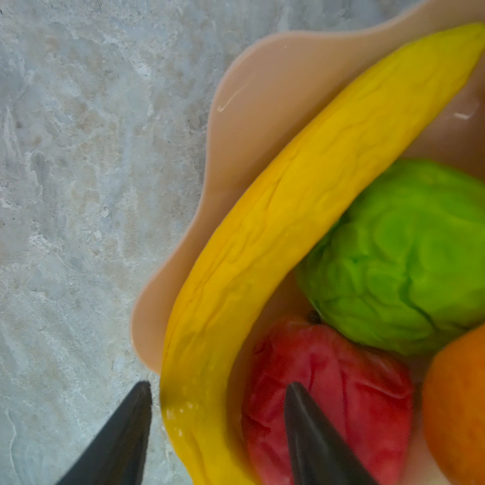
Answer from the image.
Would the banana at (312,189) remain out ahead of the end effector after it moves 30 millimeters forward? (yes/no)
No
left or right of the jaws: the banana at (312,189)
right
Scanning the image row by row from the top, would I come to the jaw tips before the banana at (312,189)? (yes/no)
No
